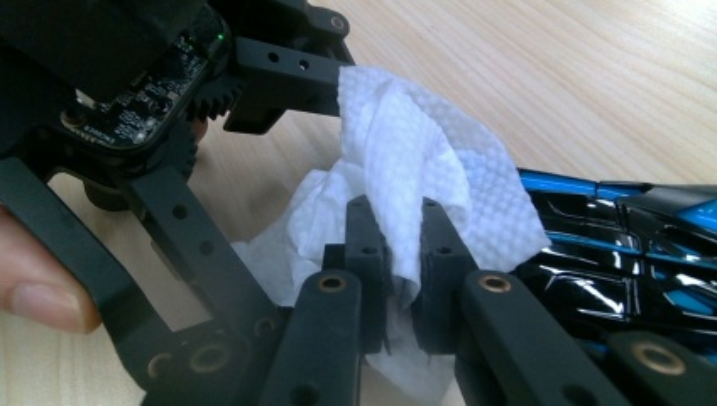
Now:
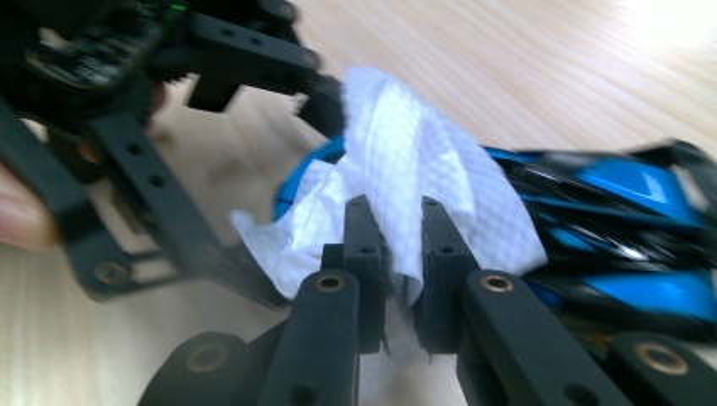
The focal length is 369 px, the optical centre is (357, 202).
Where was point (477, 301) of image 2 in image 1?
on the gripper
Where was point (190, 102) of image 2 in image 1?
[230, 124]
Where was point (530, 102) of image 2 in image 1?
[605, 111]
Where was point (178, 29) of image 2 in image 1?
[221, 61]
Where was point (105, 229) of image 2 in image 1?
[151, 308]
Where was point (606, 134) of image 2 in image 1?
[703, 150]
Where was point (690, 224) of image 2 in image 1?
out of view
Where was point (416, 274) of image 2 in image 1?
moved
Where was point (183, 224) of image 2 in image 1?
[236, 294]
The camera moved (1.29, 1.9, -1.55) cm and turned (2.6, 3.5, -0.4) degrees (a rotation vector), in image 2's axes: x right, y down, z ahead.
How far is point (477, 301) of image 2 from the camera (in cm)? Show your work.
Same point in image 1: it moves with the camera, so can't triangulate
Estimated depth ≈ 5.9 cm
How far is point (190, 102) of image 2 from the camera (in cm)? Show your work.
Same point in image 1: (230, 124)
Lens distortion: small
With the camera's turn undone = (230, 124) rotated by (-2.6, -3.5, 0.4) degrees = (206, 139)
Disparity in y = 139 - 102 = 37 px
Pixels from centre = 139 - 202 = -63 px
Depth = (focal length * move down - pixels from centre * move ahead) / disparity = (369 * 1.9 - (-63) * (-1.55)) / 37 = (701.1 - 97.65) / 37 = 603.45 / 37 = 16.3 cm
